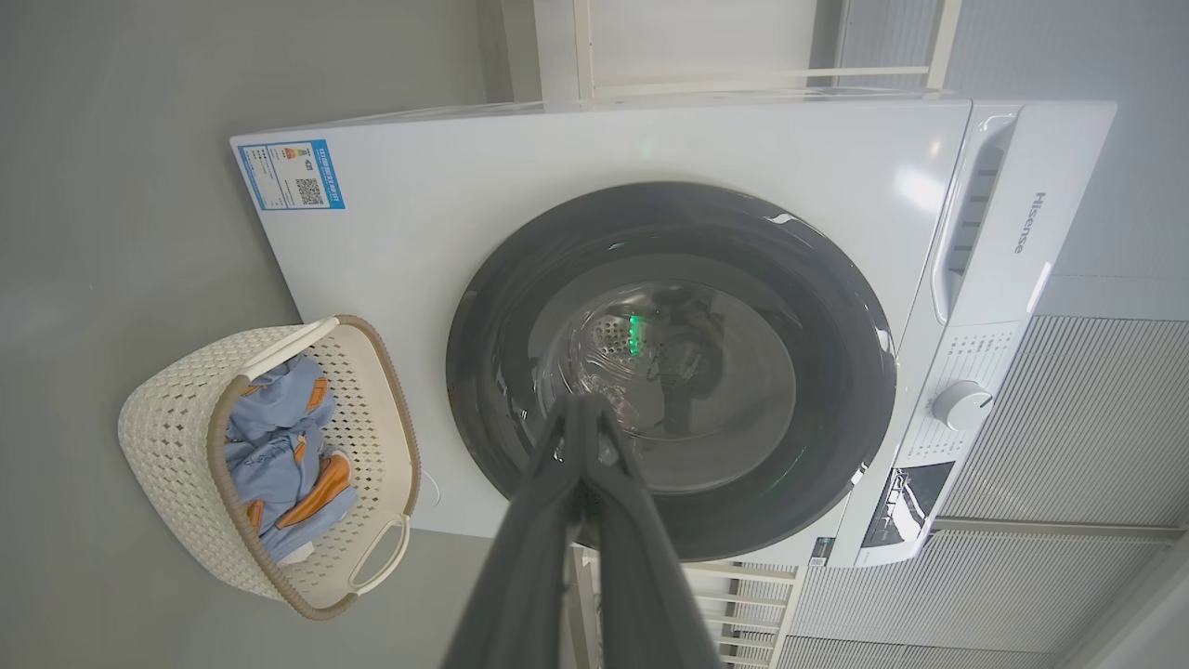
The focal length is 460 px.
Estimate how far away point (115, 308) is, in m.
0.371
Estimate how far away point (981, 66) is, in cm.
90.7
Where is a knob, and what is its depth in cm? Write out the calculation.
Pixel: (962, 403)
Edges: (947, 425), (979, 384)
Span in pixels = sqrt((979 - 947)^2 + (425 - 384)^2) = 52 px
Physical span: about 5.1 cm
Distance = focal length * physical span / span in pixels = 460 * 5.1 / 52 = 45.1 cm
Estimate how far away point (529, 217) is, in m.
0.433
